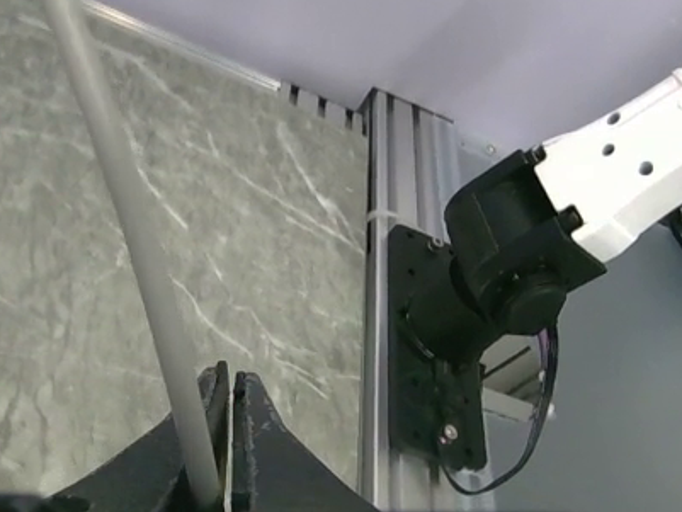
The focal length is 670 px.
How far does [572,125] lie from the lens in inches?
28.14

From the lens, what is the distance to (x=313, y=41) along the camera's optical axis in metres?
0.649

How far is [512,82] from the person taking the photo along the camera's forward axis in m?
0.682

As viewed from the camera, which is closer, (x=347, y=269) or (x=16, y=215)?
(x=16, y=215)

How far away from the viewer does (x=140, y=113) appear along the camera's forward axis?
0.504m

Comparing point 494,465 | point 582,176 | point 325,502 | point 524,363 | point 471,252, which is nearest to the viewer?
point 325,502

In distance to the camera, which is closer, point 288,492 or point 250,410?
point 288,492

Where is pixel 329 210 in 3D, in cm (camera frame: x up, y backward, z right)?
(3.6, -54.1, -1.1)

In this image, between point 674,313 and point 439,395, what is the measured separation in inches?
13.94

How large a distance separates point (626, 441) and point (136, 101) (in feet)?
1.523

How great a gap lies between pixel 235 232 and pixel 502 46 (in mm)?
337

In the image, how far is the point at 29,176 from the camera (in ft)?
1.365

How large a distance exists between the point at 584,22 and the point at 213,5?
1.096 feet

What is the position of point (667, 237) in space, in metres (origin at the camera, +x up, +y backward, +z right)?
(0.019, -0.792, 0.361)

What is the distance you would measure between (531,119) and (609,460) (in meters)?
0.351

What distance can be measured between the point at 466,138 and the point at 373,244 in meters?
0.231

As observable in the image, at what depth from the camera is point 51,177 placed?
424 mm

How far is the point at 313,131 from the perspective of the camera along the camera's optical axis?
0.597 m

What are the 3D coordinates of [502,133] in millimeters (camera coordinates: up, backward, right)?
(125, -724, 165)

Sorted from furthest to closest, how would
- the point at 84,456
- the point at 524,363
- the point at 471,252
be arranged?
the point at 524,363 > the point at 471,252 > the point at 84,456

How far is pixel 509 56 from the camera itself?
662 millimetres

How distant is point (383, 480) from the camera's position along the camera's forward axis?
405 mm

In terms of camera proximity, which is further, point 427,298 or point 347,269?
point 347,269
